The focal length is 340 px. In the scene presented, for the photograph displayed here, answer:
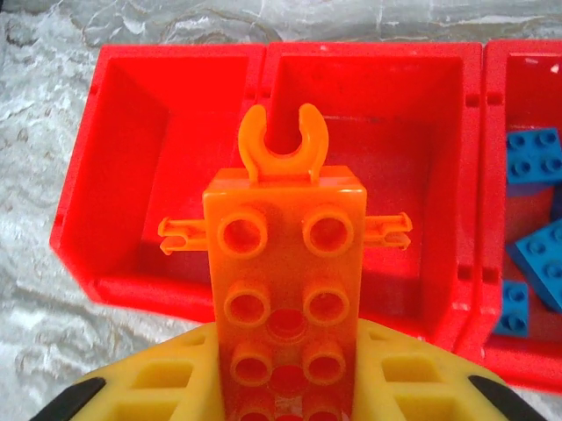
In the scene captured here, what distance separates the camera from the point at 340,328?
7.4 centimetres

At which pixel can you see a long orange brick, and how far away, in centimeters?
[285,298], 7.3 centimeters

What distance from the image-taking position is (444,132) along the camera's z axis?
21.1 cm

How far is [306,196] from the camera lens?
6.6cm

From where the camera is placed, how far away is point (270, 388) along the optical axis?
0.080 meters

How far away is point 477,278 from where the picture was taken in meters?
0.157

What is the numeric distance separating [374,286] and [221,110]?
18.4 centimetres

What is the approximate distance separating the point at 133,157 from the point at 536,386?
295mm

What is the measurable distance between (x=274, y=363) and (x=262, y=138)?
0.164 feet

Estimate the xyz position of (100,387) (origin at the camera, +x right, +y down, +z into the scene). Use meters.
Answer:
(-0.033, 0.032, 0.061)

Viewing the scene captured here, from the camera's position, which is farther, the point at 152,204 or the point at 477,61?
the point at 152,204

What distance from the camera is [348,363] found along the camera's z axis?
76 millimetres

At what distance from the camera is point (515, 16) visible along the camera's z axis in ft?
0.848

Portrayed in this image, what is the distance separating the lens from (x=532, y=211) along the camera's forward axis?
0.741ft

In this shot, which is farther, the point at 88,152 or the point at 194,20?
the point at 194,20

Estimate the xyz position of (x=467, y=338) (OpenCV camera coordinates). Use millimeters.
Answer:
(91, 63, 166)

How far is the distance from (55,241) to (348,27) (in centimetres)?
27.3

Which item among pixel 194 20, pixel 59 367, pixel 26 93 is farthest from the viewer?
pixel 26 93
